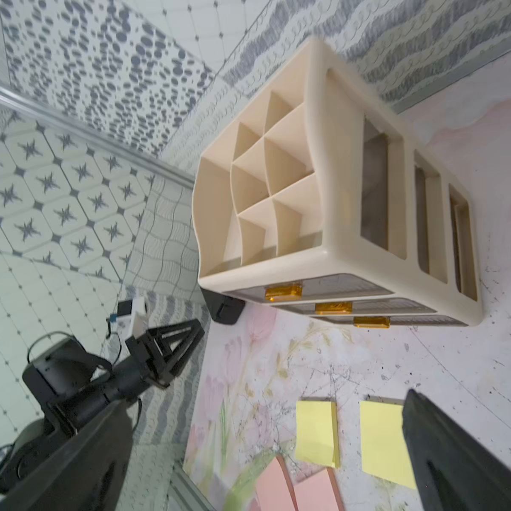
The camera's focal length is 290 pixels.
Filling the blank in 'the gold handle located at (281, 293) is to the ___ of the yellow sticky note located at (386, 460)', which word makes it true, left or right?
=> Left
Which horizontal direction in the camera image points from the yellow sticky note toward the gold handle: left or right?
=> Left
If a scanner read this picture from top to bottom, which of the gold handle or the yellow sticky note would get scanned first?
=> The gold handle
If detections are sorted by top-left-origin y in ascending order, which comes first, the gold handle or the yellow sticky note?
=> The gold handle
